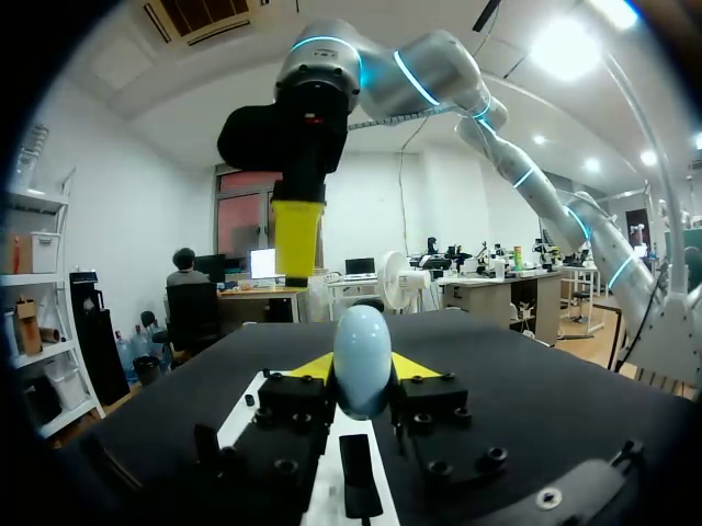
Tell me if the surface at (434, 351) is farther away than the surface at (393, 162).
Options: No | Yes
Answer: No
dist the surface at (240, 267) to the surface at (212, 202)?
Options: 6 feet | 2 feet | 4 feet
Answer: 4 feet
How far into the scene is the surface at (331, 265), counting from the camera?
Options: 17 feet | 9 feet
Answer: 9 feet
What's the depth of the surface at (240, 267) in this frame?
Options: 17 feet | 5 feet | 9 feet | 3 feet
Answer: 9 feet
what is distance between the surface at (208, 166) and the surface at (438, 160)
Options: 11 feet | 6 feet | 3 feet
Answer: 11 feet
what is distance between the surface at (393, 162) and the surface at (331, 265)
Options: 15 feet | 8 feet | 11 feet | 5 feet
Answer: 5 feet
